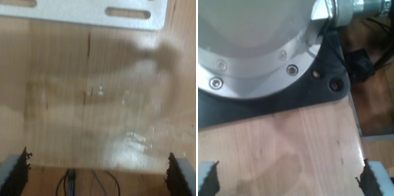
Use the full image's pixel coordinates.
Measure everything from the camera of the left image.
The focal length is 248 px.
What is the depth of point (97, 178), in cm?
22.2
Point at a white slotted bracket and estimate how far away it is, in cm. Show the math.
Pixel: (68, 10)
Opposite edges: (1, 15), (165, 15)
Span in the image = 165 - 1 = 164 px
True span ≈ 10.3 cm
Distance from the camera = focal length × true span / span in the image = 248 × 10.3 / 164 = 15.6 cm
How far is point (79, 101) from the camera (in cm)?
17.8
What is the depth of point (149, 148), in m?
0.19
